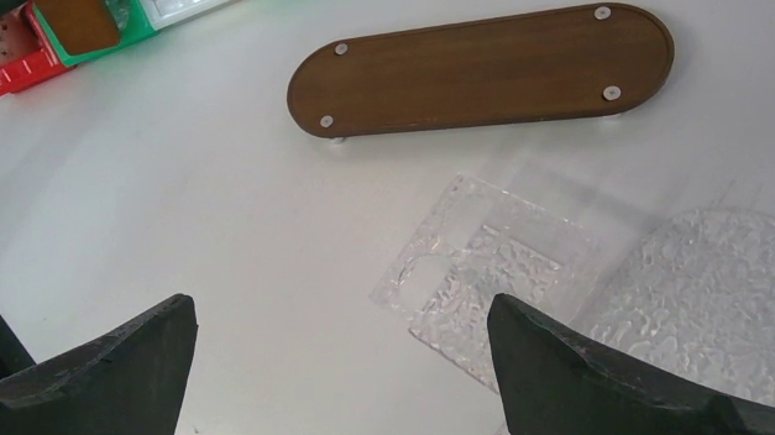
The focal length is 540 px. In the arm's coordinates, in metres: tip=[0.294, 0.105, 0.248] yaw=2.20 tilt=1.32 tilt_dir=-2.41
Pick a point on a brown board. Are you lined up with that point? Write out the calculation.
Brown board: at (571, 62)
Going straight down, the gripper lands at: (468, 404)
Error right in the image ≈ 0.103 m
Error up in the image ≈ 0.243 m
Image right, in the arm's axes = (cos(yaw), sin(yaw)) = (cos(2.20), sin(2.20)) = (-0.589, 0.808)
Image up, in the arm's axes = (-sin(yaw), cos(yaw)) = (-0.808, -0.589)
Move = error right × image right + error up × image up = 0.103 × (-0.589, 0.808) + 0.243 × (-0.808, -0.589) = (-0.257, -0.060) m
Target = tip + move = (0.294, 0.105) + (-0.257, -0.060) = (0.037, 0.045) m
Length of the move = √((-0.257)² + (-0.060)²) = 0.264 m
Lined up (within 0.02 m)? 0.264 ≥ 0.02, so no
